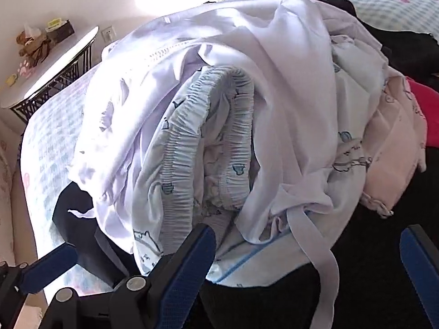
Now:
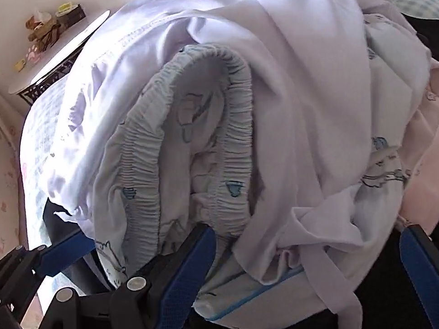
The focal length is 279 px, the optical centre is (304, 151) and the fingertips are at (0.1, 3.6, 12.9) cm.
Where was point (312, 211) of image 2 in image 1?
[294, 186]
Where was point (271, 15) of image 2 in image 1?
[259, 41]
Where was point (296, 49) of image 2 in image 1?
[279, 67]
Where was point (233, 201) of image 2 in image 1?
[238, 178]
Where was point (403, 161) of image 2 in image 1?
[366, 150]
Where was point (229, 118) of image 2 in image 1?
[234, 119]
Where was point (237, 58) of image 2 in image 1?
[247, 75]
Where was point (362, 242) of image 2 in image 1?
[334, 208]
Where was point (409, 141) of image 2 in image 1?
[370, 135]
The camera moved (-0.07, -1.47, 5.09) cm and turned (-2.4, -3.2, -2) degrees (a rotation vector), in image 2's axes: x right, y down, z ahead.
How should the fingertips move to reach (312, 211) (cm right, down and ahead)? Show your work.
Match in image 1: (294, 186)
Lens distortion: small
Without the rotation = (294, 186) rotated by (2.4, 3.2, 2) degrees = (309, 174)
Parallax in y = 174 - 211 = -37 px
Pixels from centre = 174 - 151 = 23 px
Depth = (focal length * move down - pixels from centre * move ahead) / parallax = (279 * (-1.47) - 23 * 5.09) / (-37) = (-410.13 - 117.07) / (-37) = -527.2 / (-37) = 14.2 cm
Right of the camera = (x - centre x) * depth / focal length = (312 - 304) * 14.2 / 279 = 0.4 cm
Down from the camera = (y - centre y) * depth / focal length = (211 - 151) * 14.2 / 279 = 3.1 cm
Offset = (right, down, depth) - fingertips = (0.4, 3.1, 14.2) - (0.1, 3.6, 12.9) = (0.3, -0.5, 1.3) cm
Between the fingers? maybe
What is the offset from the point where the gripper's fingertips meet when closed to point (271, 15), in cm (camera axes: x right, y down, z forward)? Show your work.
Match in image 1: (259, 41)
Lens distortion: too large to triangulate
Estimated depth: about 14.4 cm
Right of the camera: about -1.9 cm
Down from the camera: about -7.7 cm
Offset = (right, down, depth) - fingertips = (-1.9, -7.7, 14.4) - (0.1, 3.6, 12.9) = (-2.0, -11.3, 1.5) cm
Between the fingers? no
